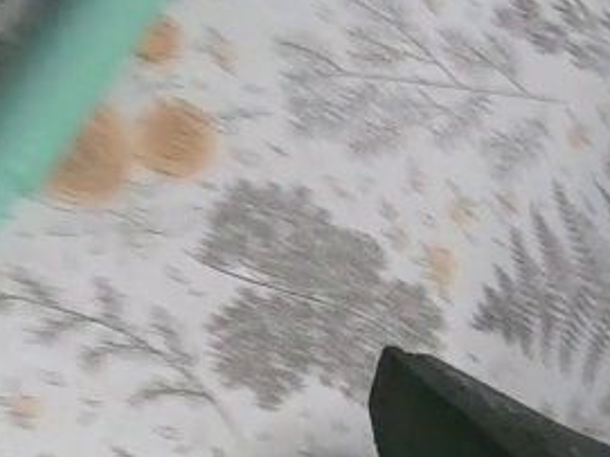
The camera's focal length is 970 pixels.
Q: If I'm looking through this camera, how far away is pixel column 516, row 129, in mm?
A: 482
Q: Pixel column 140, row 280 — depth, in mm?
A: 356
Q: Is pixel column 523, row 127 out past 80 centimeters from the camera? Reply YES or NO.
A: NO.
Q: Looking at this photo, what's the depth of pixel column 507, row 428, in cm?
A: 11.3
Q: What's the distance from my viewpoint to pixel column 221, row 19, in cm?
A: 38.6
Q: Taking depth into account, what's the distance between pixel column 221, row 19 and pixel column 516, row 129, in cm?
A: 16.5
